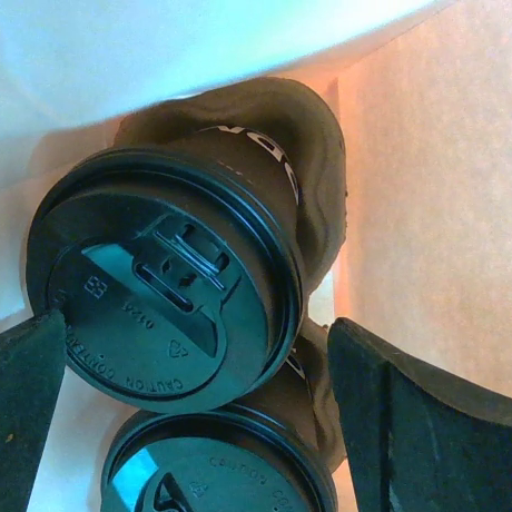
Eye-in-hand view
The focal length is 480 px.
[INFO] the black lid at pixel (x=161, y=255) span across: 87 mm
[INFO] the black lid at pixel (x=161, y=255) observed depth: 134 mm
